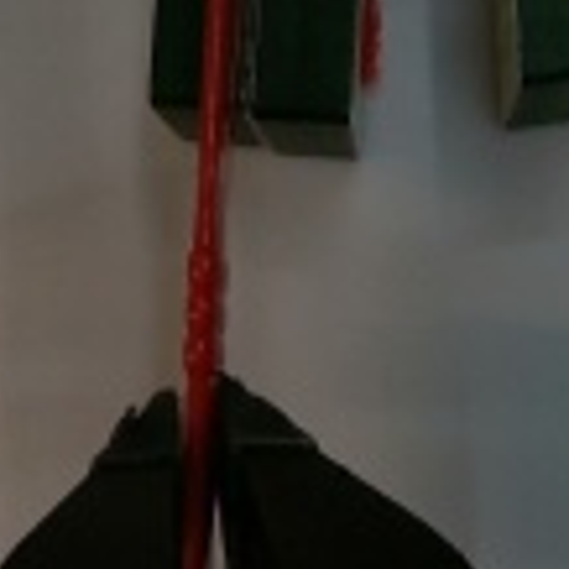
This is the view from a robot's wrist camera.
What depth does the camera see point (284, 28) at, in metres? Somewhere near 0.177 metres.
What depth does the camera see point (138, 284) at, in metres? It's roughly 0.220 metres from the lens.
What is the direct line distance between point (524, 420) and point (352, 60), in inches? It comes to 3.0 inches.
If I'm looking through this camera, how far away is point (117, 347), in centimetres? I'd estimate 22.0 centimetres.
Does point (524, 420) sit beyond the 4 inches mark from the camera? yes
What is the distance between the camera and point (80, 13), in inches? It's 8.9 inches away.
